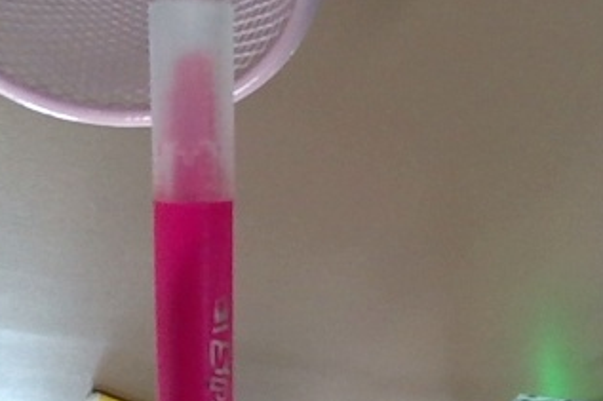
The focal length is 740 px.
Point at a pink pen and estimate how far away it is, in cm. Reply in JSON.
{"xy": [189, 27], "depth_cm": 12.2}
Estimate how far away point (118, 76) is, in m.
0.192
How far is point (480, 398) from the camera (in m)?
0.632
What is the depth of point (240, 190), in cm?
37.3
